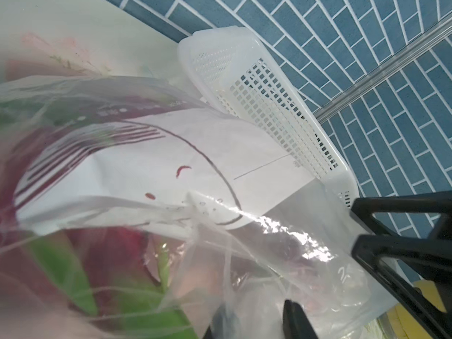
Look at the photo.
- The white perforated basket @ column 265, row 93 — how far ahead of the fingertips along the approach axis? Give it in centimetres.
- About 40.8 centimetres
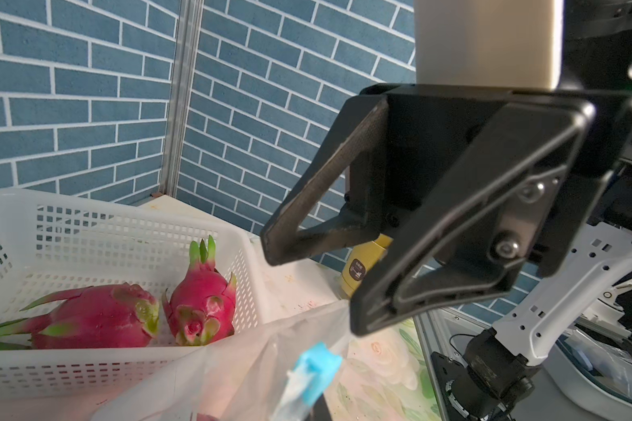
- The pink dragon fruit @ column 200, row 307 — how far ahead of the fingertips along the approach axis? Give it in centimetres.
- About 19.8 centimetres
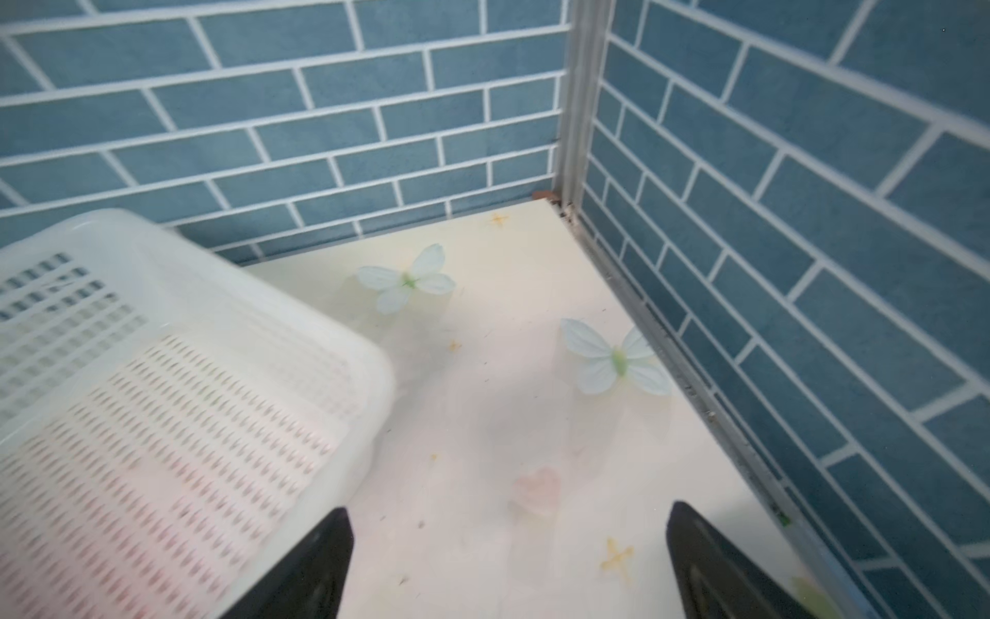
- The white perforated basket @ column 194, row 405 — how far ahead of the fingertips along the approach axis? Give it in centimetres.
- About 18.2 centimetres
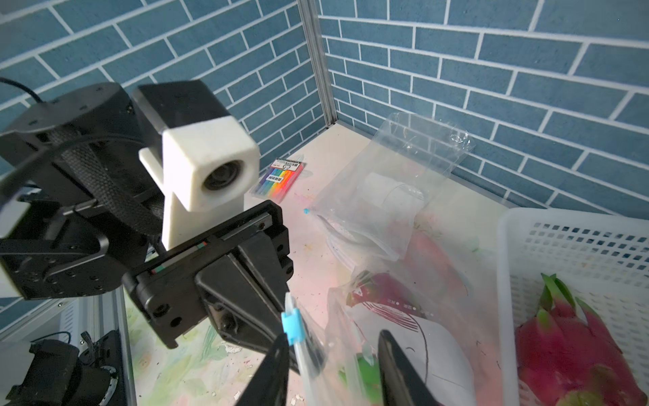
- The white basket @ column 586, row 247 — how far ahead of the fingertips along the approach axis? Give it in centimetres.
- About 20.4 centimetres
